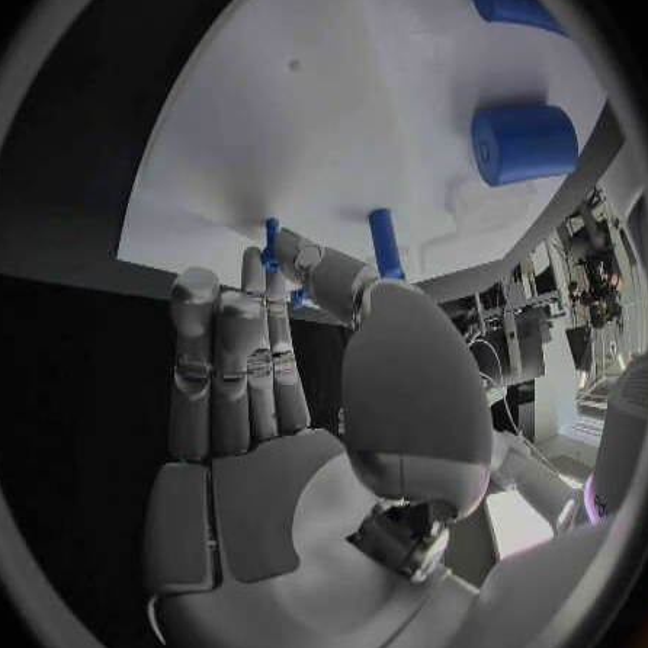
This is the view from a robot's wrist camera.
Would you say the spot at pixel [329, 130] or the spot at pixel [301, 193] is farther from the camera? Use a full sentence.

Of the spot at pixel [329, 130] and the spot at pixel [301, 193], the more remote from the camera is the spot at pixel [301, 193].

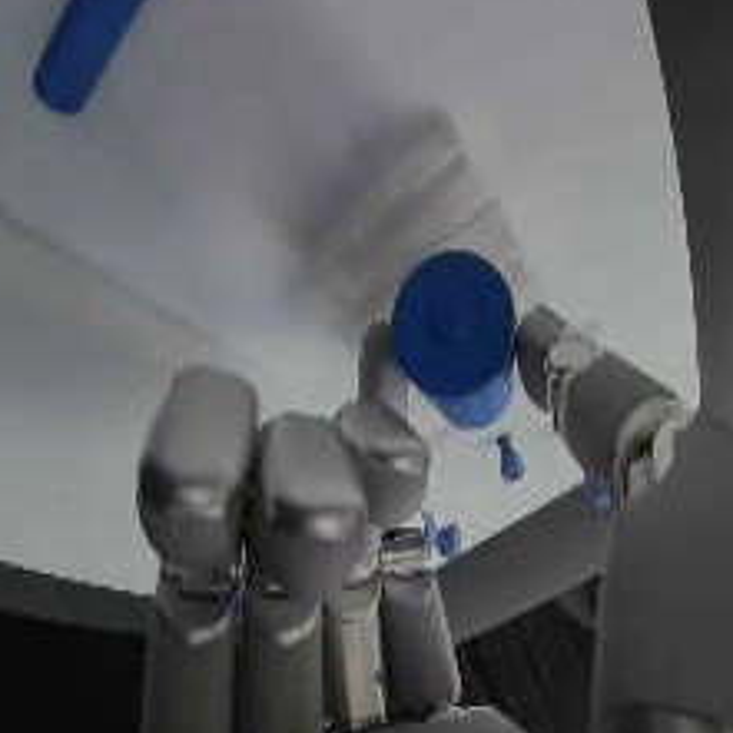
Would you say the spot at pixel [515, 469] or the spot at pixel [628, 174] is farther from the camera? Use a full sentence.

Of the spot at pixel [515, 469] and the spot at pixel [628, 174], the more remote from the camera is the spot at pixel [515, 469].

